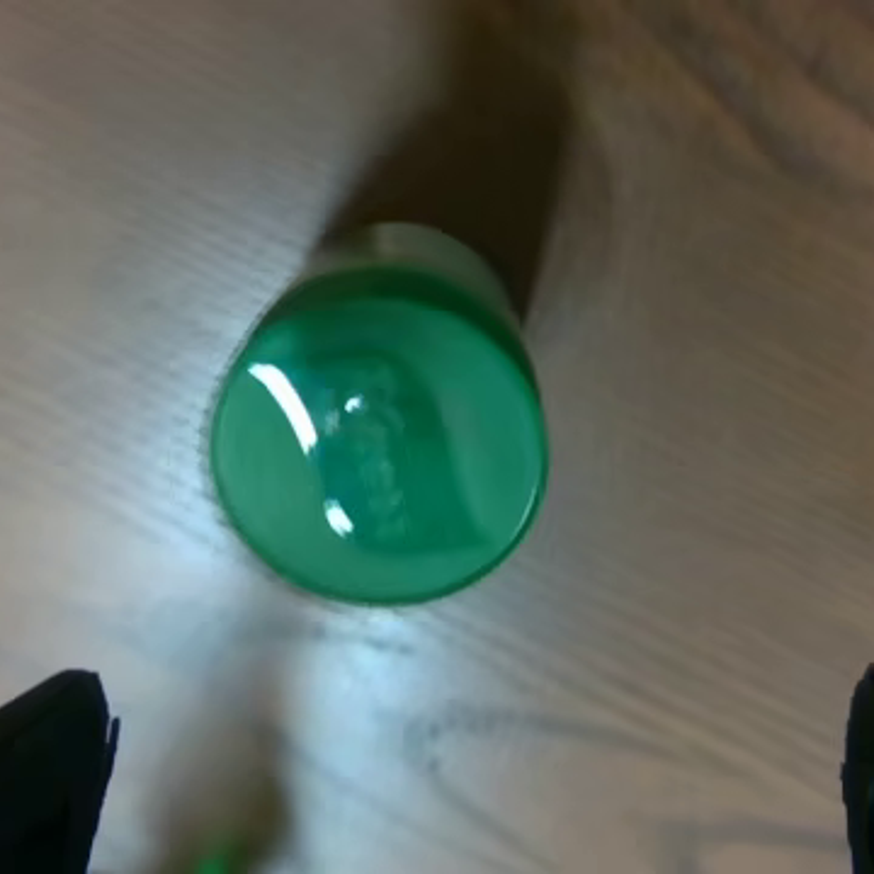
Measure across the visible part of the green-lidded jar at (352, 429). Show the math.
True span ≈ 6.4 cm
Endpoints: (215, 478), (529, 368)
Span in pixels = √((529 - 215)² + (478 - 368)²) = 333 px
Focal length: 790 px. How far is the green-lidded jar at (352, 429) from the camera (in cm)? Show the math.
Depth = focal length · true span / span in pixels = 790 · 6.4 / 333 = 15.2 cm
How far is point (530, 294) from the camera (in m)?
0.222
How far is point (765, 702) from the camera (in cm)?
27.6
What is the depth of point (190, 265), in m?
0.221
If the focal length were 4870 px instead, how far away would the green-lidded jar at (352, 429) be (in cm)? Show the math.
Depth = focal length · true span / span in pixels = 4870 · 6.4 / 333 = 93.6 cm
